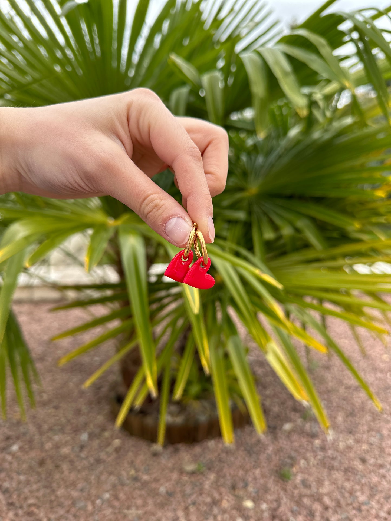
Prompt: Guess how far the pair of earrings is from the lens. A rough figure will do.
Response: That's 23 centimeters.

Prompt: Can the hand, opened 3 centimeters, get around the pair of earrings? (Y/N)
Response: Y

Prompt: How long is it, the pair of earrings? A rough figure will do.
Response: It's about 3 centimeters long.

